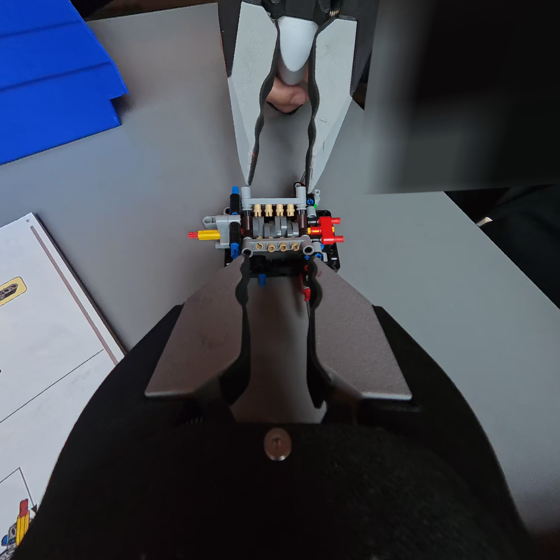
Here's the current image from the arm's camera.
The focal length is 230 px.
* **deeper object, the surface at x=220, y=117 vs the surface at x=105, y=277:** the surface at x=220, y=117
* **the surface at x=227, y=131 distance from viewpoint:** 0.243 m
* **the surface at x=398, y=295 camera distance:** 0.186 m
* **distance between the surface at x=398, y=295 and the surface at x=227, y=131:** 0.230 m
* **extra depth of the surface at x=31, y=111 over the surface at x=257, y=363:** 0.028 m
